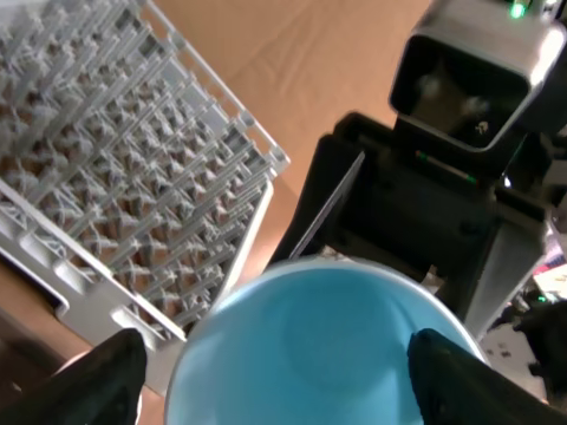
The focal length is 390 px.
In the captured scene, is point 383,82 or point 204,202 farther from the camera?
point 383,82

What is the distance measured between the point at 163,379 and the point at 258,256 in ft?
1.062

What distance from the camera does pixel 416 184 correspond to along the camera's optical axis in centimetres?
15.9

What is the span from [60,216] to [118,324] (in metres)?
0.148

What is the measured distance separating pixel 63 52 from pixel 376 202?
581mm

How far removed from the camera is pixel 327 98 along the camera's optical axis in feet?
2.720

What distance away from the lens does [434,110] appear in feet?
0.454

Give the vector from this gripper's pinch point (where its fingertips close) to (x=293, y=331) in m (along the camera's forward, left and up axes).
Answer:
(0.014, -0.005, 0.000)

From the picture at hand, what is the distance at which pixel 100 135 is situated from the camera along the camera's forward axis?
0.547m

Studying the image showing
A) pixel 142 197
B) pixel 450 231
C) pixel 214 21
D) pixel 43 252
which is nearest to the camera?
pixel 450 231

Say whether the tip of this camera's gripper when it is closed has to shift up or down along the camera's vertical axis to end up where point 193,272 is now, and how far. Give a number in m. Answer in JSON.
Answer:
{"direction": "down", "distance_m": 0.052}

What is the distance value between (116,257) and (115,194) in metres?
0.092

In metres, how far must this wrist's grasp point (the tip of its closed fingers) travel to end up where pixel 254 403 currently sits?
0.024

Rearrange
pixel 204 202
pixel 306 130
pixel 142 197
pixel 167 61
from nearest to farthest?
pixel 142 197, pixel 204 202, pixel 167 61, pixel 306 130

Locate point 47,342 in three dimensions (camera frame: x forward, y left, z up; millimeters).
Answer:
(378, 236, -130)

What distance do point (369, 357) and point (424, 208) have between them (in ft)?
0.254

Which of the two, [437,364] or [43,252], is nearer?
[437,364]

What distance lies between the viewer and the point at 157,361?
409mm

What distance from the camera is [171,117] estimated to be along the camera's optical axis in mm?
694

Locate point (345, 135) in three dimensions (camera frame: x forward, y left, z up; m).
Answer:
(0.174, -0.028, 0.035)

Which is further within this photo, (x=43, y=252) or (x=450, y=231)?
(x=43, y=252)

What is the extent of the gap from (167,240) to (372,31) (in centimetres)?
55.0

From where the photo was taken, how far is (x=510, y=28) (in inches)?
4.50

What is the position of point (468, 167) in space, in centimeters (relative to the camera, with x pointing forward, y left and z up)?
(16.2, -7.8, 1.9)

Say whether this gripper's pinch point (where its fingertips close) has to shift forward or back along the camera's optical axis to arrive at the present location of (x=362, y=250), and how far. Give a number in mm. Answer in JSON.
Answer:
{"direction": "forward", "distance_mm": 89}

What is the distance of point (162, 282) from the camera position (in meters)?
0.501

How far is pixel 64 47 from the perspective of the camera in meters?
0.566
